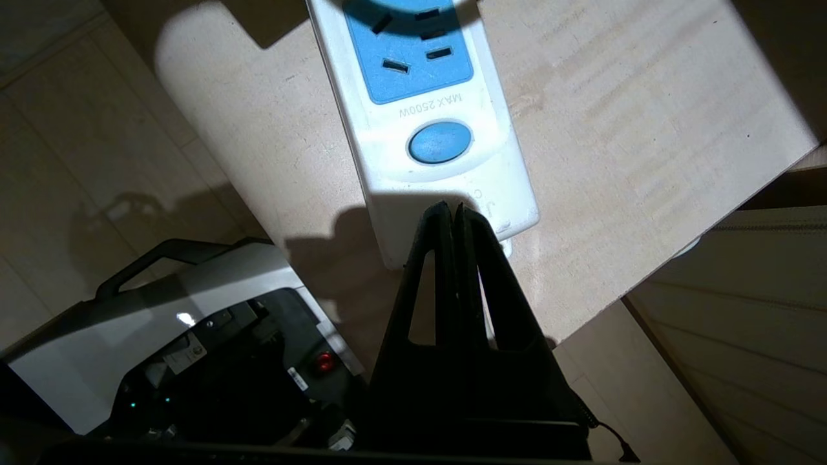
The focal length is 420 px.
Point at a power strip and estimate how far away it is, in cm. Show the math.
Location: (411, 72)
Edges: (348, 137), (502, 91)
Apparent size = sqrt((502 - 348)^2 + (137 - 91)^2) = 161 px
Physical size ≈ 5.1 cm
Distance = focal length * physical size / apparent size = 420 * 5.1 / 161 = 13.3 cm
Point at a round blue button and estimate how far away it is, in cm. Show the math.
Location: (440, 141)
Edges: (408, 147), (470, 137)
Apparent size = sqrt((470 - 408)^2 + (147 - 137)^2) = 63 px
Physical size ≈ 2.0 cm
Distance = focal length * physical size / apparent size = 420 * 2.0 / 63 = 13.3 cm
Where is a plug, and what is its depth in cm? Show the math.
Location: (406, 34)
Edges: (356, 55), (458, 26)
Apparent size = sqrt((458 - 356)^2 + (55 - 26)^2) = 106 px
Physical size ≈ 3.4 cm
Distance = focal length * physical size / apparent size = 420 * 3.4 / 106 = 13.5 cm
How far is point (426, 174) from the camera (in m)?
0.133
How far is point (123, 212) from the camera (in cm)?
83.5
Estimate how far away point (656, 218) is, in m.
0.177
